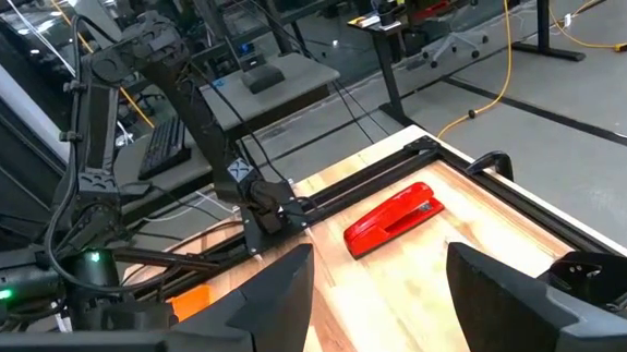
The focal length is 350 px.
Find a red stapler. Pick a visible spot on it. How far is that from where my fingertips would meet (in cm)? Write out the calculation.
Where the fingertips would meet: pixel (385, 255), depth ≈ 10.9 cm
Red stapler: pixel (411, 207), depth ≈ 58.7 cm
Forward = object depth − fingertip depth = 58.7 − 10.9 = 47.8 cm
Right of the fingertips ≈ 8.9 cm
Down from the fingertips ≈ 0.1 cm
Distance = √(forward² + right² + down²) = √(47.8² + 8.9² + 0.1²) = 48.6 cm
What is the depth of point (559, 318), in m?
0.06
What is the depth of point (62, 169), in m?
2.75
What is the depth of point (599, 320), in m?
0.06
